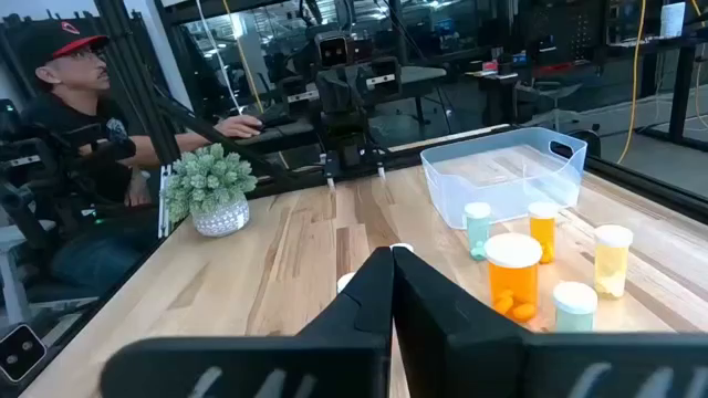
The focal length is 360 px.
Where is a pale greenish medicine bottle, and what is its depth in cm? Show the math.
Location: (478, 210)
Edge pixels: (477, 202), (477, 260)
Apparent size = 260 - 202 = 58 px
Actual size ≈ 6.5 cm
Depth = focal length * actual size / apparent size = 360 * 6.5 / 58 = 40.3 cm
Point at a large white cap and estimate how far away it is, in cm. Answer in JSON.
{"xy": [613, 236], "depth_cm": 29.4}
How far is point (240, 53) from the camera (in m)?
3.542
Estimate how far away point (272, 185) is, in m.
0.744
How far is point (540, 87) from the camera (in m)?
3.393
